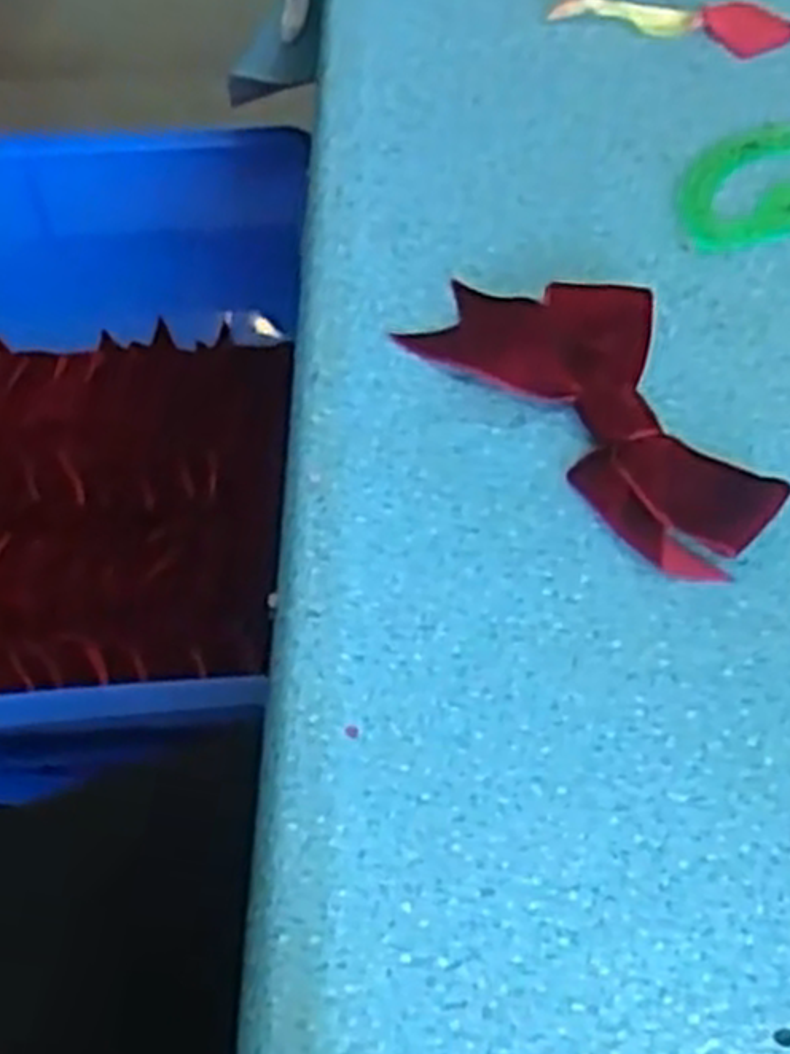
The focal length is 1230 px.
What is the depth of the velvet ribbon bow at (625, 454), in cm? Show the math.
Edge pixels: (454, 283), (753, 543)
True size ≈ 13.9 cm
Size in pixels = sqrt((753 - 454)^2 + (543 - 283)^2) = 396 px
Distance from the camera = focal length * true size / size in pixels = 1230 * 13.9 / 396 = 43.2 cm
